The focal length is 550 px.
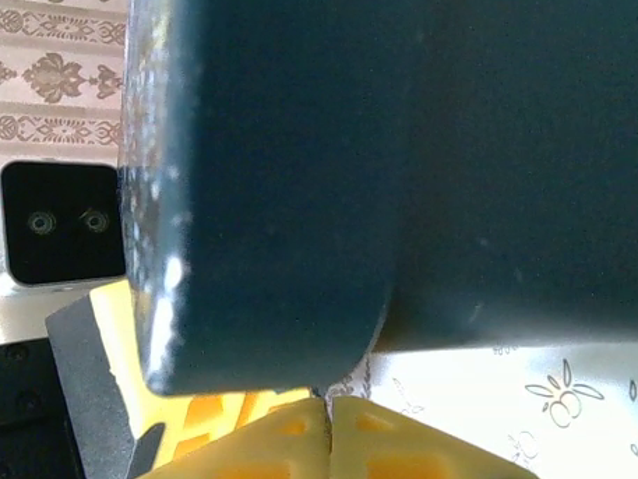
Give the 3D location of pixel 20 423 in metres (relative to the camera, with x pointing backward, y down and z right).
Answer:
(-0.146, 0.049, -0.079)

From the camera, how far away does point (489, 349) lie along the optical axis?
0.128 m

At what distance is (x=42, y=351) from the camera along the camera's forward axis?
157 millimetres

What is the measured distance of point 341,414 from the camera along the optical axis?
84 millimetres

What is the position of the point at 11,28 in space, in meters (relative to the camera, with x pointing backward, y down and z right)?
(-0.689, -0.273, -0.397)

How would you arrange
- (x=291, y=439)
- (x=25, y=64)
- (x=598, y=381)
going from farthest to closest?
(x=25, y=64) → (x=598, y=381) → (x=291, y=439)

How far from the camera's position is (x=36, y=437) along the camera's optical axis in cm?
14.7

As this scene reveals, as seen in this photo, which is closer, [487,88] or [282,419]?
[487,88]

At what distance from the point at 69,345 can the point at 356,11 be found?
0.125 m

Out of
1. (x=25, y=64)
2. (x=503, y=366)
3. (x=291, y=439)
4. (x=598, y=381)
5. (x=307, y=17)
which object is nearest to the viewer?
(x=307, y=17)

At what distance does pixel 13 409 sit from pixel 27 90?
2.166 ft

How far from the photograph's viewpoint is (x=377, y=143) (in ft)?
0.153

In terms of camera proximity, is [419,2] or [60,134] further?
[60,134]

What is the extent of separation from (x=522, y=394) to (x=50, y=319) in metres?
0.120

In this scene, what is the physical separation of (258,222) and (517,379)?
0.306ft

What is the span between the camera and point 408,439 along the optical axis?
0.248 ft

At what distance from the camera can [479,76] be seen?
0.047m

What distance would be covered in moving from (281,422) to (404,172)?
0.163ft

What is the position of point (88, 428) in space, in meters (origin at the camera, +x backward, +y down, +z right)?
(-0.131, 0.045, -0.055)

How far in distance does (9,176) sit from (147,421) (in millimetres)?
103

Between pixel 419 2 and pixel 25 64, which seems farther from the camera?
pixel 25 64

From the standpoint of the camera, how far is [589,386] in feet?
0.330

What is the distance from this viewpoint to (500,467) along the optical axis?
6.8cm
